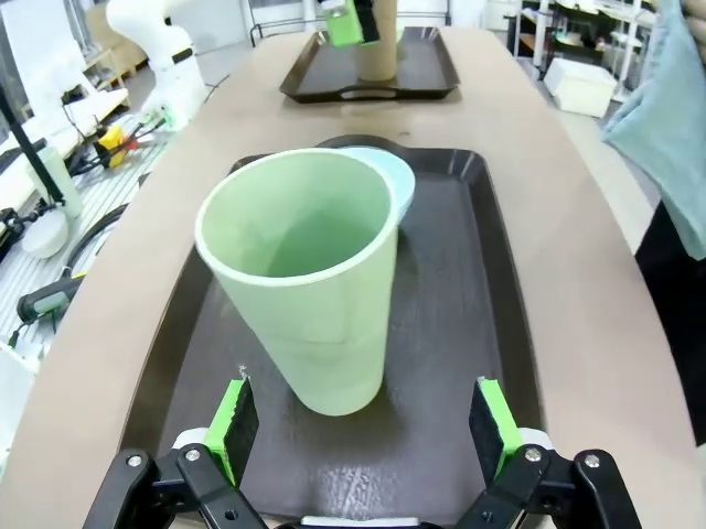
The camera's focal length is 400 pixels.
- the pale green tumbler broader than 10 cm
A) No
B) Yes
- A
- What is the depth value of the light blue bowl?
A) 34.9 cm
B) 17.3 cm
- A
- What's the distance to the pale green tumbler from the camera position?
A) 21.5 cm
B) 89.2 cm
C) 43.8 cm
D) 181.8 cm
- A
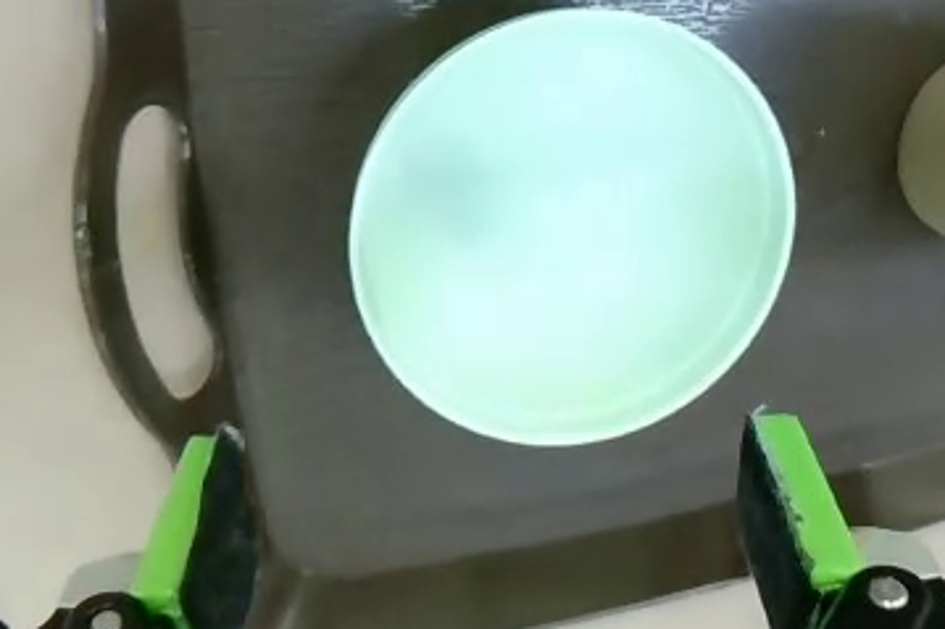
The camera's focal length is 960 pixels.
- the mint green bowl broader than 7 cm
A) No
B) Yes
- B
- What is the depth value of the mint green bowl?
A) 15.2 cm
B) 46.9 cm
C) 8.7 cm
D) 26.7 cm
- D
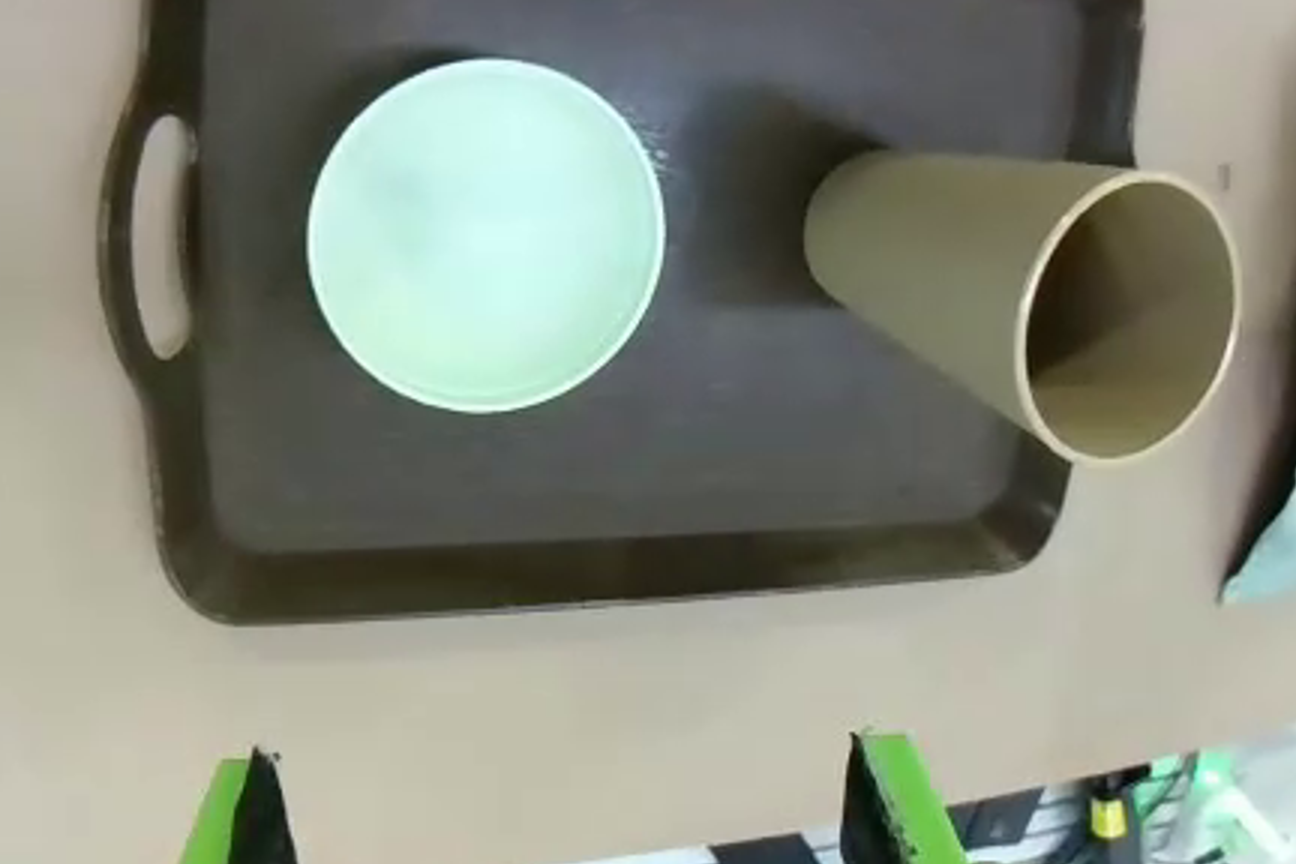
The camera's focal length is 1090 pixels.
- What is the depth value of the tan tumbler?
A) 28.9 cm
B) 14.3 cm
C) 20.3 cm
D) 10.0 cm
- A
